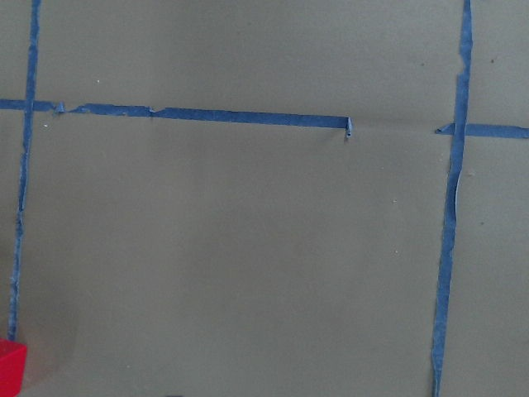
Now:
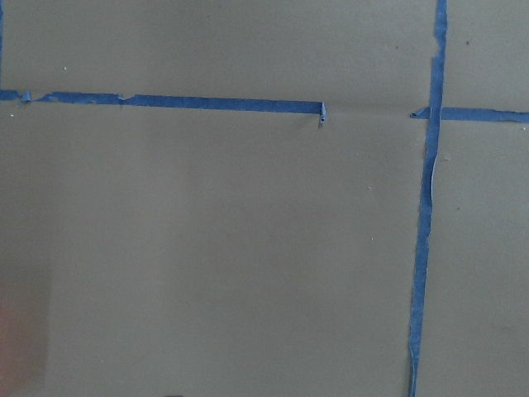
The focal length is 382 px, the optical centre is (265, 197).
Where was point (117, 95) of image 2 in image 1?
[149, 108]
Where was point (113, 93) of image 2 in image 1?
[144, 106]
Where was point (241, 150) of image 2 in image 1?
[268, 163]
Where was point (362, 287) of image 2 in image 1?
[386, 299]
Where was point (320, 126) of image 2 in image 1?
[346, 140]
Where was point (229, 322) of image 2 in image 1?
[253, 331]
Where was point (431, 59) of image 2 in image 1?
[457, 76]
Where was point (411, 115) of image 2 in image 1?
[436, 131]
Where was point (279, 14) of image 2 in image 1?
[307, 31]
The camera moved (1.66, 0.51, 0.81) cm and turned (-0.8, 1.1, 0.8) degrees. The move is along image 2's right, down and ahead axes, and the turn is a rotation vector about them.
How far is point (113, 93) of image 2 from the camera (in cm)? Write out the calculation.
Same point in image 1: (144, 106)
Lens distortion: small
Corrected for the turn = (144, 106) rotated by (0.8, -1.1, -0.8) degrees = (134, 102)
Parallax in x = 134 - 113 = 21 px
Pixels from centre = 134 - 265 = -131 px
Depth = (focal length × move right - pixels from centre × move ahead) / parallax = (382 × 1.66 - (-131) × 0.81) / 21 = (634.12 - (-106.11)) / 21 = 740.23 / 21 = 35.2 cm
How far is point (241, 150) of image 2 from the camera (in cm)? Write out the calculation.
Same point in image 1: (268, 163)
Lens distortion: small
Corrected for the turn = (268, 163) rotated by (0.8, -1.1, -0.8) degrees = (260, 158)
Parallax in x = 260 - 241 = 19 px
Pixels from centre = 260 - 265 = -5 px
Depth = (focal length × move right - pixels from centre × move ahead) / parallax = (382 × 1.66 - (-5) × 0.81) / 19 = (634.12 - (-4.05)) / 19 = 638.17 / 19 = 33.6 cm
